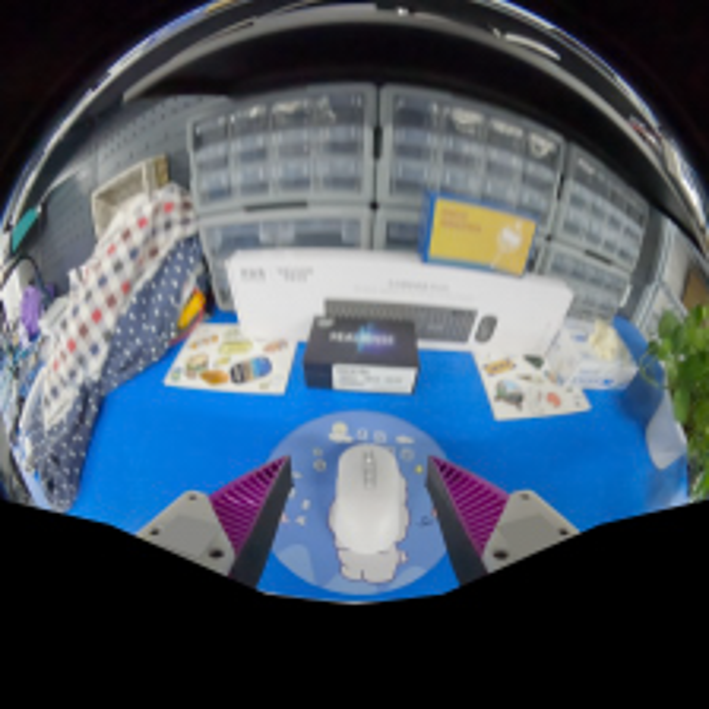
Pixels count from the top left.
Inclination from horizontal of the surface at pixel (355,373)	87 deg
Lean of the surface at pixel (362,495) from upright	82 deg
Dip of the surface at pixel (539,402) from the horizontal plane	0 deg
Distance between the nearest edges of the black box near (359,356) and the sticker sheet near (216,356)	3.4 cm
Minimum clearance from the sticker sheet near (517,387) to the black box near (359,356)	11.0 cm
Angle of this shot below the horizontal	44 deg
